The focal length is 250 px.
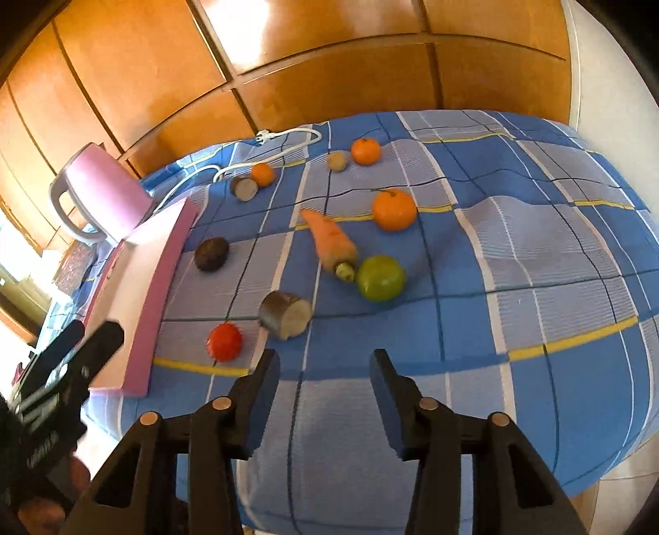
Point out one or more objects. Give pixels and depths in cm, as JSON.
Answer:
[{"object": "blue checked cloth", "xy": [515, 255], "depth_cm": 16.0}, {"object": "red tomato", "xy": [224, 341], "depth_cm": 17.5}, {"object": "carrot", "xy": [329, 238], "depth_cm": 20.1}, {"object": "green fruit", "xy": [379, 277], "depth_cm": 16.3}]

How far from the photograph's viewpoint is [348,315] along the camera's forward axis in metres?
0.179

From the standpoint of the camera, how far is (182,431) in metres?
0.063

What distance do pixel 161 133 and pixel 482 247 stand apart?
2.186ft

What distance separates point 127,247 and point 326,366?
1.464ft

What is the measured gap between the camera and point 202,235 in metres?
0.312

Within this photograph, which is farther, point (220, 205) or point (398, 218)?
point (220, 205)

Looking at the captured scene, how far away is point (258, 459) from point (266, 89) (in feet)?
1.842

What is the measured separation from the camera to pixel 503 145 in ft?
0.783

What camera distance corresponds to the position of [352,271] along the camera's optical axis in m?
0.179

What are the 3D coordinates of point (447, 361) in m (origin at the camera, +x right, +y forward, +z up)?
(0.075, 0.136, -0.045)

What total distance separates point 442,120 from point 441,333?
1.243 feet

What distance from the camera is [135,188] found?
1.298ft

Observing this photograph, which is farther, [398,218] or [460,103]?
[460,103]

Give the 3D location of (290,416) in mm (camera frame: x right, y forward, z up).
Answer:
(-21, 144, -82)

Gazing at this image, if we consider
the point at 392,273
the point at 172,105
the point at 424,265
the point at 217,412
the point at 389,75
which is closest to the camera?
the point at 217,412

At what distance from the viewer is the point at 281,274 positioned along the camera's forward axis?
0.224 metres

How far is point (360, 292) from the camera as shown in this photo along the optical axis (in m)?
0.188
